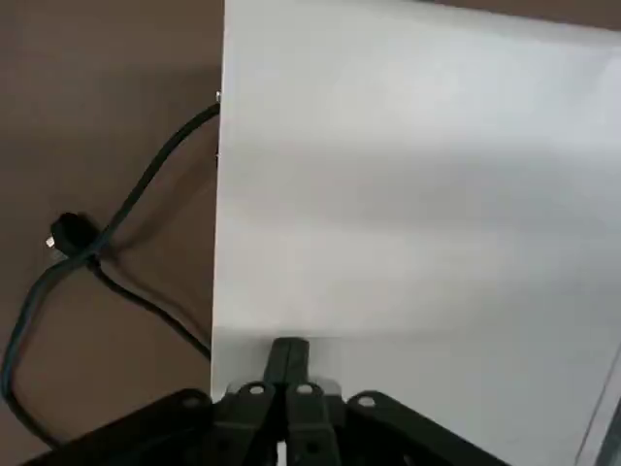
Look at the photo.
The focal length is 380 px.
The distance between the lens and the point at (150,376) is 0.390 meters.
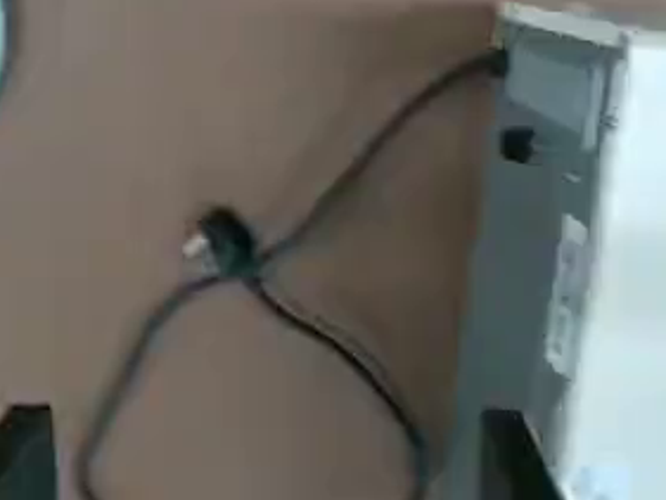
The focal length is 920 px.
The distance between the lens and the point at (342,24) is 0.547 meters.
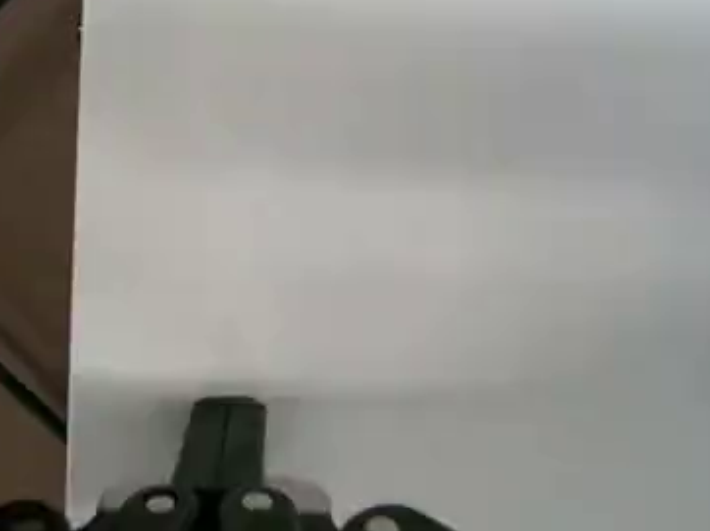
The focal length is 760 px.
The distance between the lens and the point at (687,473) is 0.185 meters.
